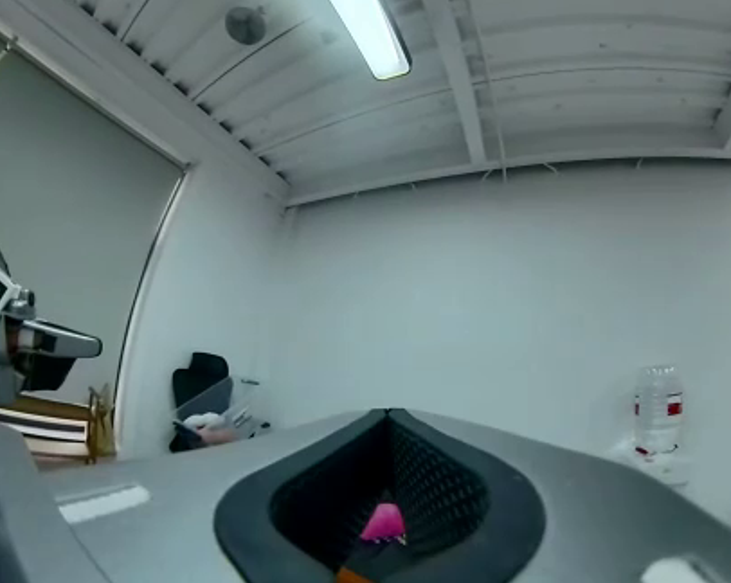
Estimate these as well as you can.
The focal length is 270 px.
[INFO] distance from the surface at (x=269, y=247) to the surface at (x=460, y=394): 2.12 m
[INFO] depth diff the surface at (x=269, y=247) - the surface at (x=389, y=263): 0.53 m
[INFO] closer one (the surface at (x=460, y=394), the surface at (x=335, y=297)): the surface at (x=460, y=394)
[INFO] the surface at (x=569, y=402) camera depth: 1.21 m
